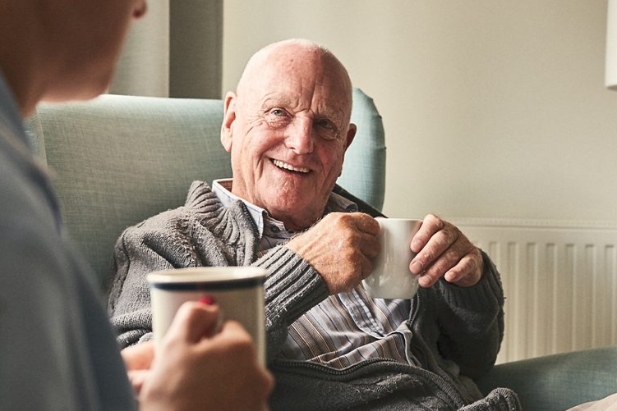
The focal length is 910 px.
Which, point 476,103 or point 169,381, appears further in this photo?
point 476,103

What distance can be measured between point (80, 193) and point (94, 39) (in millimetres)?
1040

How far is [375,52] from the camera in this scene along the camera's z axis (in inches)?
98.6

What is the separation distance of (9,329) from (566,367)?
54.7 inches

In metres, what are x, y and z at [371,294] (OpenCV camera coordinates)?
(0.09, 0.13, 1.35)

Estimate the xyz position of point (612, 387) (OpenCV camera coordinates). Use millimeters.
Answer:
(521, 313, 1544)

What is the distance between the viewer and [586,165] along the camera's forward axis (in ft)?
7.80

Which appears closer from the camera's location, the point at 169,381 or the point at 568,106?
the point at 169,381

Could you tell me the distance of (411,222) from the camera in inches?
51.3

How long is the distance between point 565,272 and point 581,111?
43 centimetres

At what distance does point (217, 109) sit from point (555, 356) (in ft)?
2.66

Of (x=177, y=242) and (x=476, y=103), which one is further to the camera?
(x=476, y=103)

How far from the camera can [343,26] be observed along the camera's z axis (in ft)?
8.27

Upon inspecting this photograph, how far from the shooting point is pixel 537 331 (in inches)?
92.8

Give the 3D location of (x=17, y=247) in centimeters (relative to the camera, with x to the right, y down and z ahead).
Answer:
(-12, 2, 38)

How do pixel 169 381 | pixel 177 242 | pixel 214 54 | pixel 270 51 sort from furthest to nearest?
pixel 214 54, pixel 270 51, pixel 177 242, pixel 169 381

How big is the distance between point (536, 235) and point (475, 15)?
24.4 inches

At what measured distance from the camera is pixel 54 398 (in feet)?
1.25

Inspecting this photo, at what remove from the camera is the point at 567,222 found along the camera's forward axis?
2325 millimetres

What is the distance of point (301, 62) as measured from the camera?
1609 millimetres

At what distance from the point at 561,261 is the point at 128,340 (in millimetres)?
1413

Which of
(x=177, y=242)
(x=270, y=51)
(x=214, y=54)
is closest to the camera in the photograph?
(x=177, y=242)

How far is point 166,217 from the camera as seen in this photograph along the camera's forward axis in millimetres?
1468
